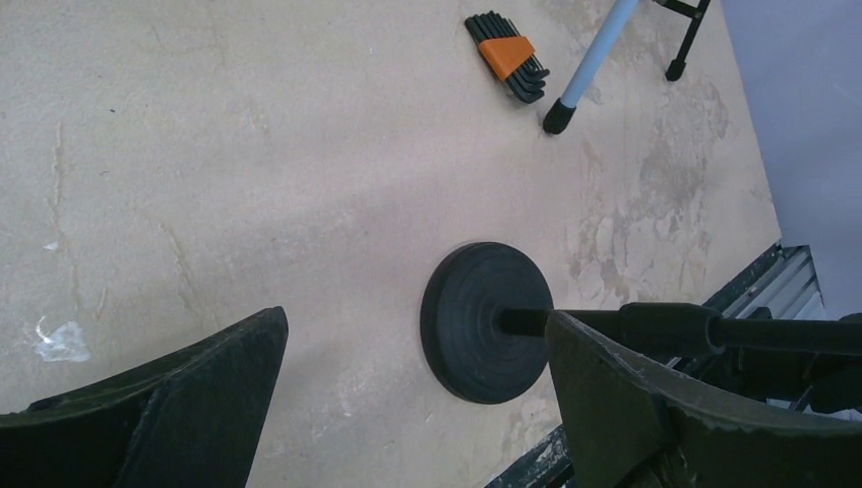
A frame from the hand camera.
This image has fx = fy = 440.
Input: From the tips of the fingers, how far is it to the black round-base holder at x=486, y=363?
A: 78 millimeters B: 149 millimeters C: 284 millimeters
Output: B
